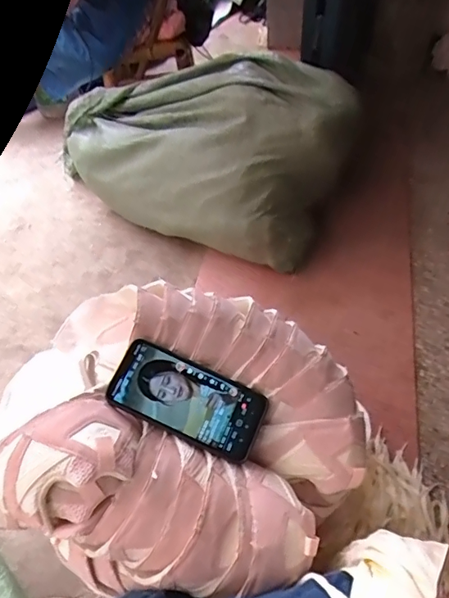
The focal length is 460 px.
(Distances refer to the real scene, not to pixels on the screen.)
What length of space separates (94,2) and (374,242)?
3.430 feet

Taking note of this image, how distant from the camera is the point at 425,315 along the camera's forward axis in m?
1.056

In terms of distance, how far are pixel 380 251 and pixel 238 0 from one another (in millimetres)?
1737

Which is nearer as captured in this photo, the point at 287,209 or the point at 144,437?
the point at 144,437

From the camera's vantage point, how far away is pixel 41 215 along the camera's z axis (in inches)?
55.70

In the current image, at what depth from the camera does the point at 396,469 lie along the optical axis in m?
0.835

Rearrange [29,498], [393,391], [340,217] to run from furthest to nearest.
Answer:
[340,217], [393,391], [29,498]

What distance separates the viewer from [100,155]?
1146 mm

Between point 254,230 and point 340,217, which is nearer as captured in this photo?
point 254,230

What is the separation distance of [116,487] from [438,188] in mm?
1204

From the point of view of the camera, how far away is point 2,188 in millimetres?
1587

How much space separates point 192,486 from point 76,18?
1.418m

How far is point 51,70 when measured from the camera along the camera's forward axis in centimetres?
149.9

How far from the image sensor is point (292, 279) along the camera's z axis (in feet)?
3.659

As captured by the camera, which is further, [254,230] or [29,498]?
[254,230]

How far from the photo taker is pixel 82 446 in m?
0.431

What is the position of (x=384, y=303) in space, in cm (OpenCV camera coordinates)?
(37.6, 1.1, 109.0)

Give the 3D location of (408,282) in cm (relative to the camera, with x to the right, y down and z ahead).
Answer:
(44.4, -4.1, 111.9)

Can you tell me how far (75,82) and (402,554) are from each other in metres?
1.582

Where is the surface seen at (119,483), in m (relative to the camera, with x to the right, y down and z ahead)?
(-0.102, 0.179, 0.449)

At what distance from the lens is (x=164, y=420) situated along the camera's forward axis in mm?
492

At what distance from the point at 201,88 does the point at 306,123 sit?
271mm

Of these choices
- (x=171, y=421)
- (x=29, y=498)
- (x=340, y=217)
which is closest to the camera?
(x=29, y=498)
